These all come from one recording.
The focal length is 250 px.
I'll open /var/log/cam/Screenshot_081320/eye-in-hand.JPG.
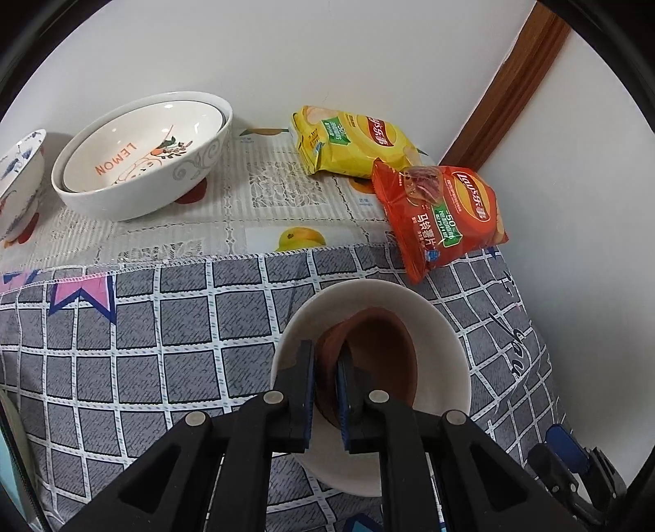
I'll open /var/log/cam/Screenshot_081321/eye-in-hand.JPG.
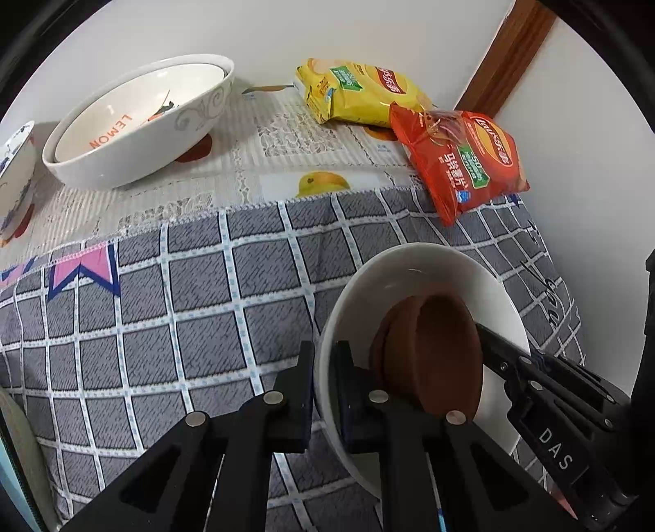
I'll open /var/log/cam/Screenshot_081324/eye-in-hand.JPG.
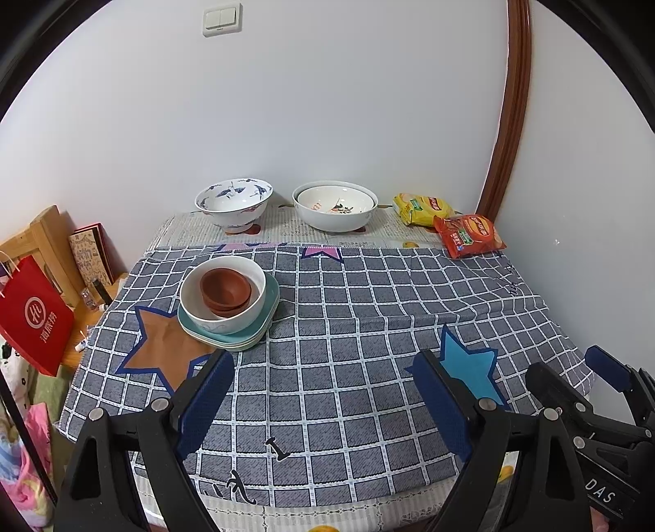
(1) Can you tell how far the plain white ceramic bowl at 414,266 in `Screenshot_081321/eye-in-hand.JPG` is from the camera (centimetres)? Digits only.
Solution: 11.9
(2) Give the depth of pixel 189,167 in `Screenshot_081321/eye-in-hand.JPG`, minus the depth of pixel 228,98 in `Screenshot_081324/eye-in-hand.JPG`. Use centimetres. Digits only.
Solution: -26.6
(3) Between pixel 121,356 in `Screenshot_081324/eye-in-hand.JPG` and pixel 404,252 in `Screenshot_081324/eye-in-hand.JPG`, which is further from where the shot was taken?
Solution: pixel 404,252 in `Screenshot_081324/eye-in-hand.JPG`
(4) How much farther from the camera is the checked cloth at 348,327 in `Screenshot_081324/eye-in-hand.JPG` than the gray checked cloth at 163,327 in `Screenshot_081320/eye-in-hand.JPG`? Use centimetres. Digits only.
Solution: 20.2
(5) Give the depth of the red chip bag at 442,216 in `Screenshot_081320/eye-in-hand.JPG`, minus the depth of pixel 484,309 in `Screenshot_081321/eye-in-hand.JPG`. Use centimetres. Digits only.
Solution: 8.7
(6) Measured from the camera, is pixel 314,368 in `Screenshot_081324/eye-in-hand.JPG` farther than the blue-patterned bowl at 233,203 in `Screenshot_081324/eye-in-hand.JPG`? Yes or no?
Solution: no
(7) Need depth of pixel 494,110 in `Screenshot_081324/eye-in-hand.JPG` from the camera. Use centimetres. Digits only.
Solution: 49.0
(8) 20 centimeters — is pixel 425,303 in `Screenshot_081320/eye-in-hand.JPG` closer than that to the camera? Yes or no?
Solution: yes
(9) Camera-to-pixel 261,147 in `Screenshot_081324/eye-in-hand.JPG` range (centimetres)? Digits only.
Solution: 54.3
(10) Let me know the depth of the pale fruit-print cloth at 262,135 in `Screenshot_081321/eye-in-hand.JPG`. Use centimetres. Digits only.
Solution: 20.5
